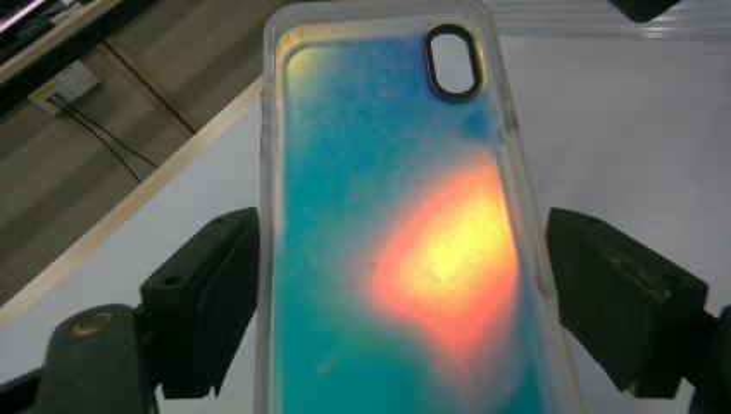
> How far does pixel (499, 28) lie from the point of view of this shot?
A) 0.387 m B) 0.273 m
B
> How far does pixel (507, 370) lie from the point of view of this shot?
A) 0.076 m B) 0.038 m C) 0.107 m D) 0.054 m
A
> How far does pixel (188, 394) lie from the point of view of this shot?
A) 0.467 m B) 0.245 m C) 0.129 m D) 0.068 m
D
> How far does pixel (419, 357) lie from the point of view of this shot?
A) 0.077 m B) 0.044 m
A
> How far does pixel (274, 119) lie from the point of view of this shot?
A) 0.140 m B) 0.094 m
B
> How far does pixel (211, 349) lie from the point of view of this shot?
A) 0.130 m B) 0.037 m C) 0.070 m D) 0.020 m
C
